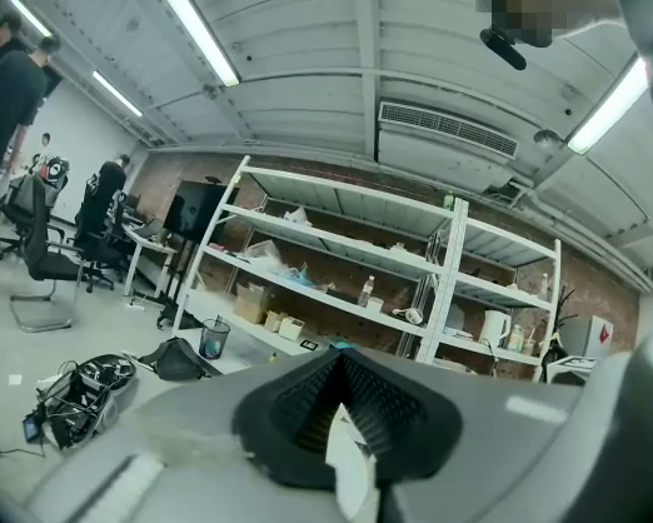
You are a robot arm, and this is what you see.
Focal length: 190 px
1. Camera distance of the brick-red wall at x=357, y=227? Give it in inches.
About 73.2 in.
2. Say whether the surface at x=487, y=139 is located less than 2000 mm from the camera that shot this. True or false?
True
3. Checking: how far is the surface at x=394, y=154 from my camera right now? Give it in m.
It's roughly 1.609 m from the lens.
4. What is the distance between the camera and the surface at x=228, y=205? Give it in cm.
The surface at x=228, y=205 sits about 150.6 cm away.
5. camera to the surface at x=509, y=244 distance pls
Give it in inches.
43.0 in.
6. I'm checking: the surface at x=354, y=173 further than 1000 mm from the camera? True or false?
True
